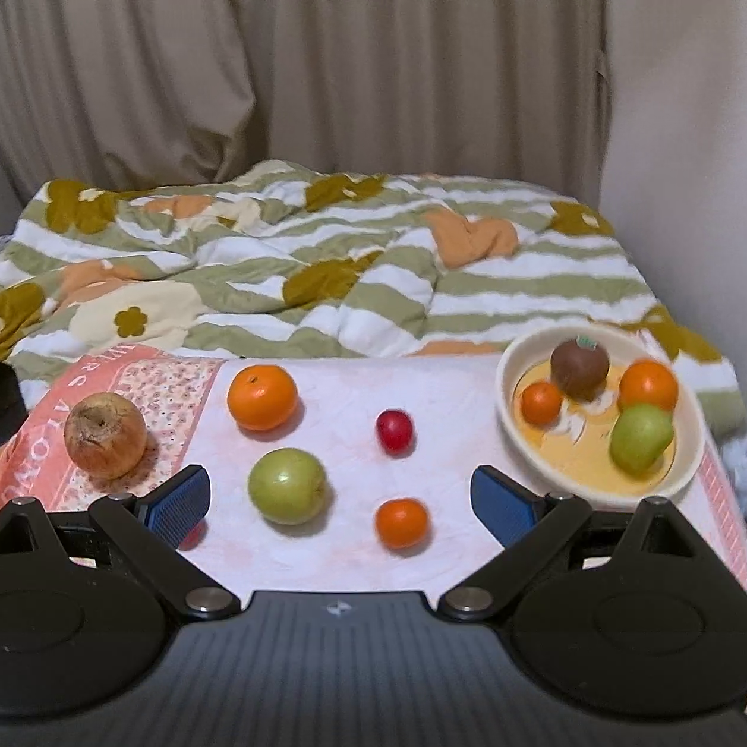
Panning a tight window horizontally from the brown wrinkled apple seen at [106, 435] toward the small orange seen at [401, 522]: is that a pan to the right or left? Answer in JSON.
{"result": "right"}

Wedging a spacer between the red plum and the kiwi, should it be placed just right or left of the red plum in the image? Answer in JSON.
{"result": "right"}

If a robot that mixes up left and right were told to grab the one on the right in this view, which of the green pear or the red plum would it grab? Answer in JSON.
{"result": "the red plum"}

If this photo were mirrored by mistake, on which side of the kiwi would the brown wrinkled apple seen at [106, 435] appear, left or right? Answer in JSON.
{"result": "right"}

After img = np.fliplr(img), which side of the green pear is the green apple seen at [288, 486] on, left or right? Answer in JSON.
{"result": "right"}

